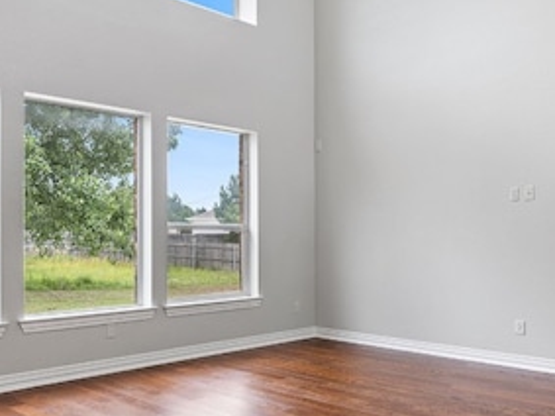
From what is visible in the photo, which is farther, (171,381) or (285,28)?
(285,28)

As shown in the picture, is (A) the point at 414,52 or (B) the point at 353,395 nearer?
(B) the point at 353,395

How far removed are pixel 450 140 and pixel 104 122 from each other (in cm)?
291

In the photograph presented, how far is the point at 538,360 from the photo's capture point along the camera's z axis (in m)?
4.70

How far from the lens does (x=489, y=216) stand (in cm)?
503

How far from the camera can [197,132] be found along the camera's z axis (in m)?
5.49

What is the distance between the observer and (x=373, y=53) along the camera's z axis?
5.89 metres

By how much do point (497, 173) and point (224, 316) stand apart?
8.65 ft

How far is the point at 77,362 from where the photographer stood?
4.36m

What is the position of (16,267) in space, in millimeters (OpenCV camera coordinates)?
(-1821, 422, 4099)

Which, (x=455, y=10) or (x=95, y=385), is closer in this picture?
(x=95, y=385)

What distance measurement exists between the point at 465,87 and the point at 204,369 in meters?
3.20

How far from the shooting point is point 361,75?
598 centimetres

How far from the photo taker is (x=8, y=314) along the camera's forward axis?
4.03m

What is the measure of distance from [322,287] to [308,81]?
7.01 feet

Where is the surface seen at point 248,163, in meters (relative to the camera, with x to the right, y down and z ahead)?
(-0.29, -0.42, 5.86)

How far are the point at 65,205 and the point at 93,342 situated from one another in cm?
106

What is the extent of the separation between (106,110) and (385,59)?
8.69 ft

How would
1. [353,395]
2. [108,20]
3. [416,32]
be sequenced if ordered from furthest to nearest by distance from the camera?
[416,32], [108,20], [353,395]

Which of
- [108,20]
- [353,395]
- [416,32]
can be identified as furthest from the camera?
[416,32]

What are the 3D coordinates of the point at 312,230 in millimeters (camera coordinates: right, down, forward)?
(358, 247, 6285)

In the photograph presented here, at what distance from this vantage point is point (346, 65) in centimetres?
611

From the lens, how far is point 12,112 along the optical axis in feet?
13.6
